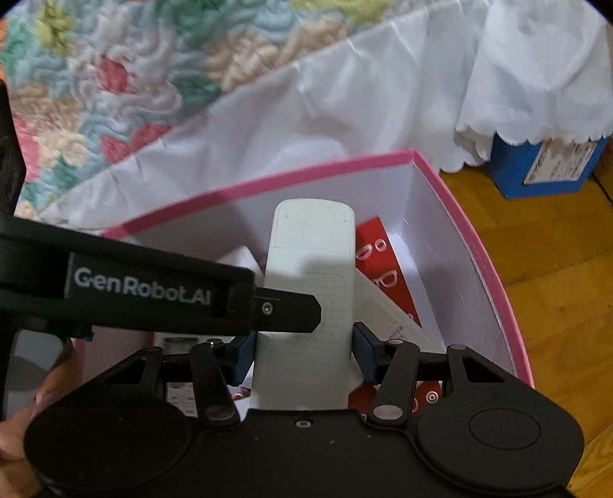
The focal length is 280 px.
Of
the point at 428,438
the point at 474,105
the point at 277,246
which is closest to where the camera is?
the point at 428,438

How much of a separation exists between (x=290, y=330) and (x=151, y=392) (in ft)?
0.231

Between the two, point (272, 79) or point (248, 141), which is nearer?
point (272, 79)

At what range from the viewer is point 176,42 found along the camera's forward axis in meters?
0.161

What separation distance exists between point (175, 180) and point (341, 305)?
25.9cm

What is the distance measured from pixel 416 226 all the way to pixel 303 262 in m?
0.137

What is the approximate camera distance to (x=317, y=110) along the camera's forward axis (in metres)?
0.249

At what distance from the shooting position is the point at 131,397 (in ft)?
0.185

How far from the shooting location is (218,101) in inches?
9.30

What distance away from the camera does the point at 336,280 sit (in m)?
0.143

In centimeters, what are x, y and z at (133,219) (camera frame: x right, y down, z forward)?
(-14.4, -3.8, 21.0)

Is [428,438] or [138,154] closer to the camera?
[428,438]

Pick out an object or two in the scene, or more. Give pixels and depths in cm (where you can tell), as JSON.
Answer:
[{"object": "blue box", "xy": [544, 165]}, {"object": "floral quilt", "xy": [96, 69], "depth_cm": 16.1}, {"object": "pink box", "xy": [268, 180], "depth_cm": 20.9}]

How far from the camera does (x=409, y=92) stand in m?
0.228

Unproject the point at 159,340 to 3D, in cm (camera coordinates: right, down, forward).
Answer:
(-13.0, 6.9, 22.9)

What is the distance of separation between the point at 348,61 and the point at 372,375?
0.832ft

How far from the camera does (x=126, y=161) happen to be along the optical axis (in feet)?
0.909

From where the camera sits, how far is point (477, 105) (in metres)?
0.232
